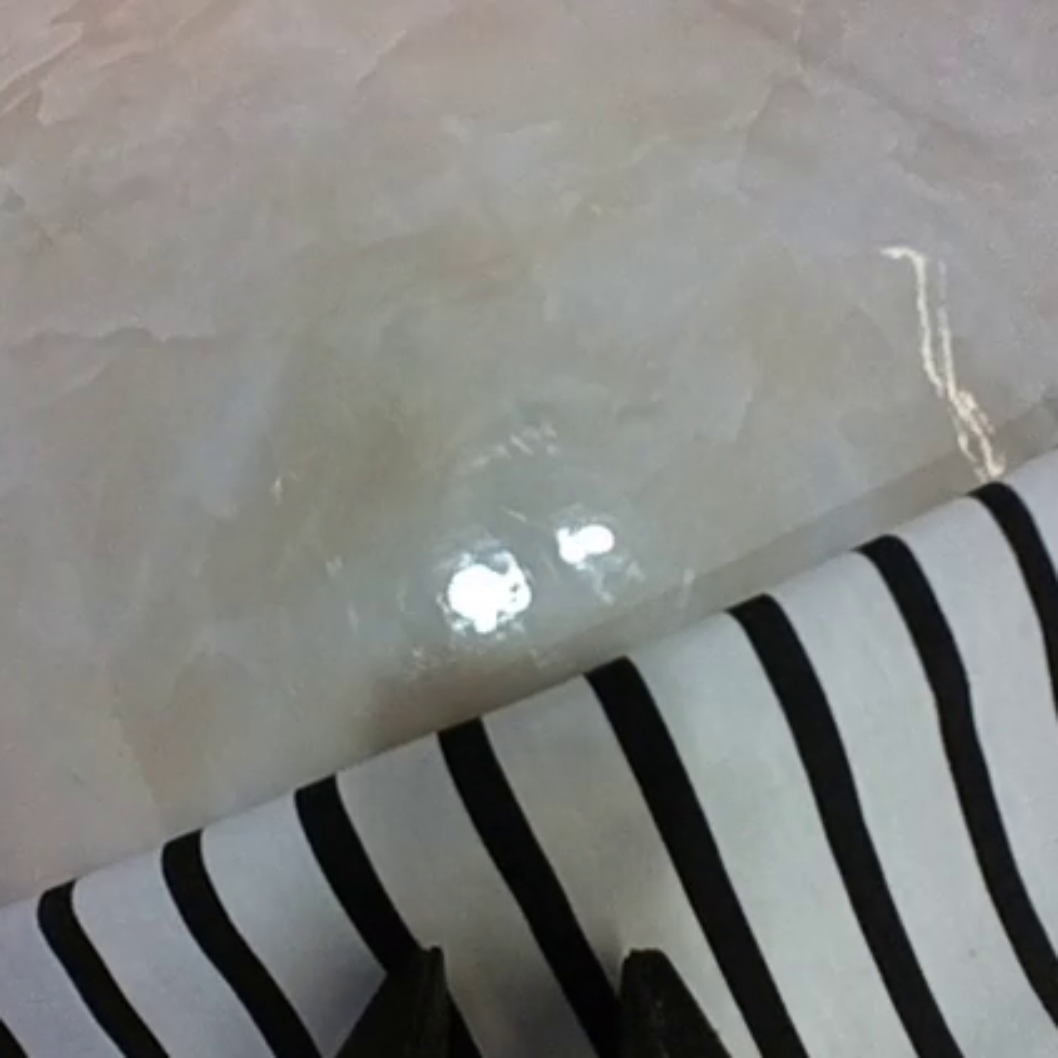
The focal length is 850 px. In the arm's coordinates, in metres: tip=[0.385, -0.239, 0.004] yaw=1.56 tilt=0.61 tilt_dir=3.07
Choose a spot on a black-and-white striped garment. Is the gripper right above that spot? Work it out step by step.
Black-and-white striped garment: pixel (963, 818)
Going straight down, the gripper lands at: (533, 989)
Gap right in the picture ≈ 0.055 m
Gap up in the picture ≈ 0.019 m
Picture right, in the arm's axes = (cos(yaw), sin(yaw)) = (cos(1.56), sin(1.56)) = (0.011, 1.000)
Picture up, in the arm's axes = (-sin(yaw), cos(yaw)) = (-1.000, 0.011)
Move = gap right × picture right + gap up × picture up = 0.055 × (0.011, 1.000) + 0.019 × (-1.000, 0.011) = (-0.018, 0.055) m
Target = tip + move = (0.385, -0.239) + (-0.018, 0.055) = (0.367, -0.184) m
Length of the move = √((-0.018)² + 0.055²) = 0.058 m
Lined up (within 0.02 m)? 0.058 ≥ 0.02, so no
